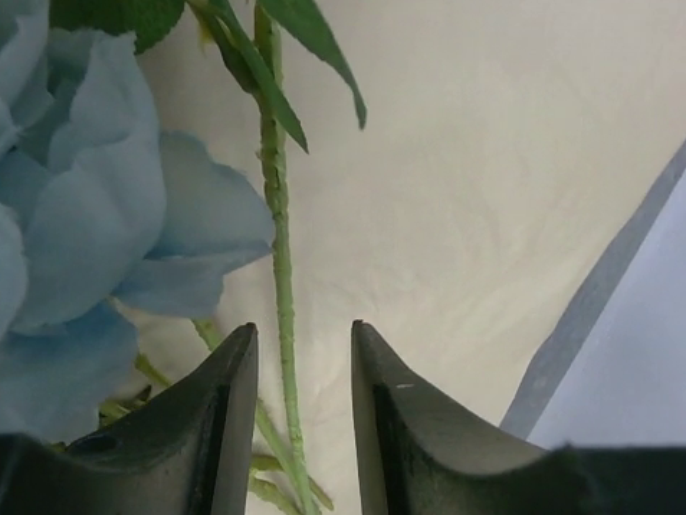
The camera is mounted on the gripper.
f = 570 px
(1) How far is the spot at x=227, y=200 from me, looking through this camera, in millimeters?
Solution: 92 millimeters or so.
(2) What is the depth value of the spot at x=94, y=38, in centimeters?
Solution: Close to 7.1 centimeters.
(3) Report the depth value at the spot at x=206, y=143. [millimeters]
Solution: Depth: 135 millimeters.
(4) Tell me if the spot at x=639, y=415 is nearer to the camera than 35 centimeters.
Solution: no
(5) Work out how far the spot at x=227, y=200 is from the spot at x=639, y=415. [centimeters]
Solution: About 57.4 centimeters.
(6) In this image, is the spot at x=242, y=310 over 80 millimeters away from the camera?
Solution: yes
